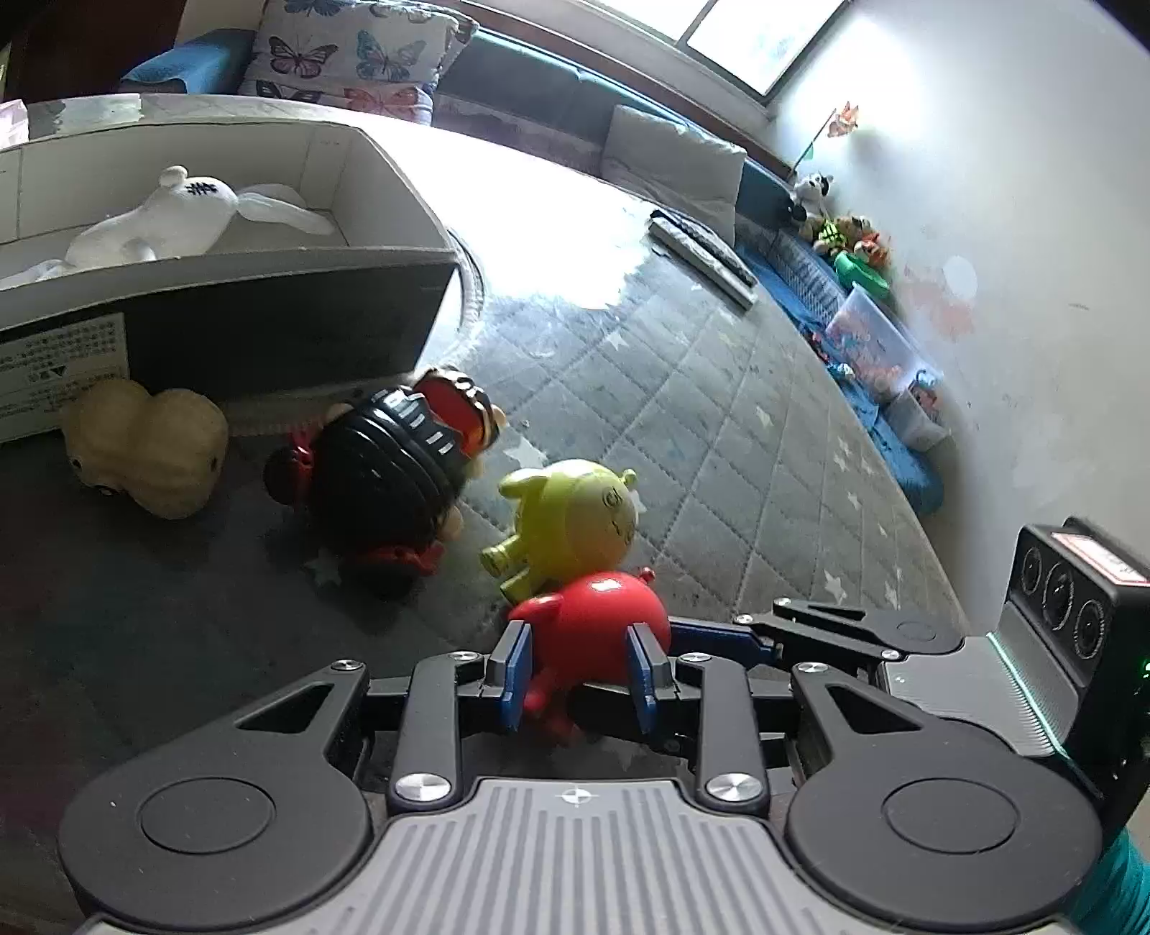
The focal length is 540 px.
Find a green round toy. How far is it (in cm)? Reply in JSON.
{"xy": [575, 528], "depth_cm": 19.6}
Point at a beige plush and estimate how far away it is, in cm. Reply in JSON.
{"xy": [144, 449], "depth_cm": 13.1}
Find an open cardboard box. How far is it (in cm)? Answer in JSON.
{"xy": [287, 295], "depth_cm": 16.8}
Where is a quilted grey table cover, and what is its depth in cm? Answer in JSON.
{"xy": [719, 447], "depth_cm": 36.0}
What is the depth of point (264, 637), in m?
0.156
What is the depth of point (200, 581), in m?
0.152
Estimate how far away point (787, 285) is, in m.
2.035
